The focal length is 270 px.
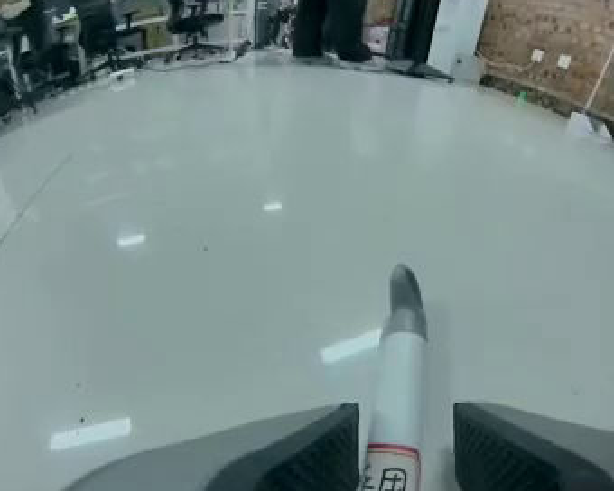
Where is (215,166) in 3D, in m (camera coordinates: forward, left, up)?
(0.317, 0.104, 0.087)

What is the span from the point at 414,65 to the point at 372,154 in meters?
1.620

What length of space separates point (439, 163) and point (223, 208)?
10.47 inches

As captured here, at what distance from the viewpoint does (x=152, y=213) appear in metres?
0.247

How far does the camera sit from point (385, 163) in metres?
0.316

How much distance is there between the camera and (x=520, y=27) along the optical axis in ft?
4.618

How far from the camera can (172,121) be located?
0.515 metres

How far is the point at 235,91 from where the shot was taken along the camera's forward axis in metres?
0.757

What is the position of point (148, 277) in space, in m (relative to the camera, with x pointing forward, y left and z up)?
(0.189, 0.109, -0.020)

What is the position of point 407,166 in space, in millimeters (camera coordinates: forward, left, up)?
(310, -116, 98)

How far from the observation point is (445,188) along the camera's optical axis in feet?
0.880

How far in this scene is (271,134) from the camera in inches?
16.01

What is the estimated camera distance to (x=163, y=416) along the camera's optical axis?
0.382 feet

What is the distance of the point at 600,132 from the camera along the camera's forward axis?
939mm

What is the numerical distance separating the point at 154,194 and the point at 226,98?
50.6 centimetres
